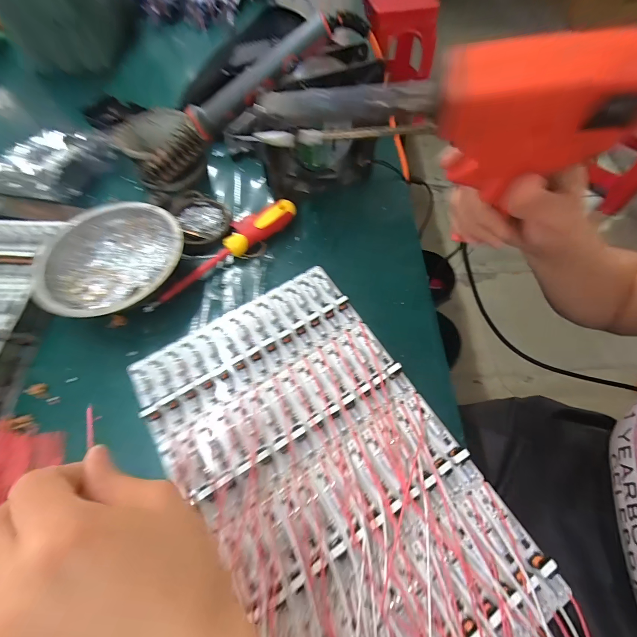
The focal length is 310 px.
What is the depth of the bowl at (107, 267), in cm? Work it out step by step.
Edges: (31, 283), (184, 237)
Real size ≈ 15.2 cm
Size in the image = √((184 - 31)² + (283 - 237)²) = 160 px
Depth = focal length × real size / size in the image = 310 × 15.2 / 160 = 29.4 cm
